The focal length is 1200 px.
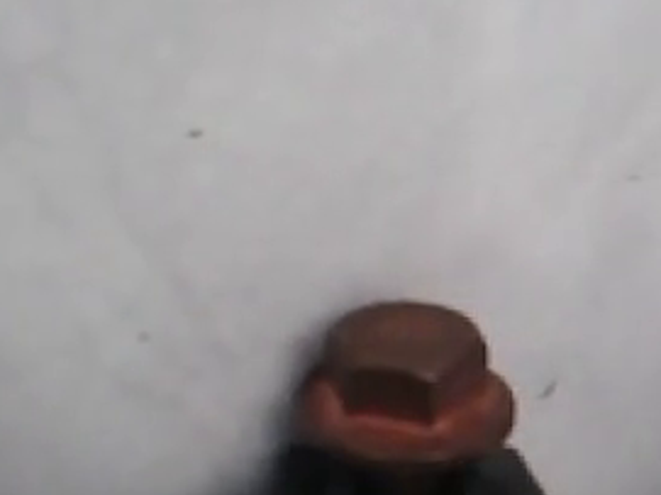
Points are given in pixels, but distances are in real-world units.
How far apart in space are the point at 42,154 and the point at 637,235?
6.2 centimetres

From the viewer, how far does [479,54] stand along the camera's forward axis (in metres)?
0.107

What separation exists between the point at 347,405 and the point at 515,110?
3.2 centimetres

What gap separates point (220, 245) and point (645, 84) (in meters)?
0.047

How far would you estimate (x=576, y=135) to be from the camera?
0.378 feet

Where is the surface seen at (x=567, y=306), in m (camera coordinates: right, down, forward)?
(0.024, 0.006, 0.120)

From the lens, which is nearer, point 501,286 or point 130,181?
point 130,181

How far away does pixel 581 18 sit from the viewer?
0.112m

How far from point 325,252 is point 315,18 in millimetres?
20

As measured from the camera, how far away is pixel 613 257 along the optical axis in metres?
0.122

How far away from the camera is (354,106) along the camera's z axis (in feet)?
0.335

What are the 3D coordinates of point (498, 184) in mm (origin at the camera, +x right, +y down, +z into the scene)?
(16, -6, 112)

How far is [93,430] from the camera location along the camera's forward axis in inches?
3.86

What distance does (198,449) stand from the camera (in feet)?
0.338

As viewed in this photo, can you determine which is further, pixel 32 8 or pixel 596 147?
pixel 596 147

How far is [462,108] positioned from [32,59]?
0.039 meters

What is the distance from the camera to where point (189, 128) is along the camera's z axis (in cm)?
9.5

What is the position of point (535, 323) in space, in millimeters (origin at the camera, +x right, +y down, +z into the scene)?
(20, 8, 119)

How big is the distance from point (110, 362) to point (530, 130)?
0.044 m

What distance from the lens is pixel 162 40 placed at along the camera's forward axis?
92mm
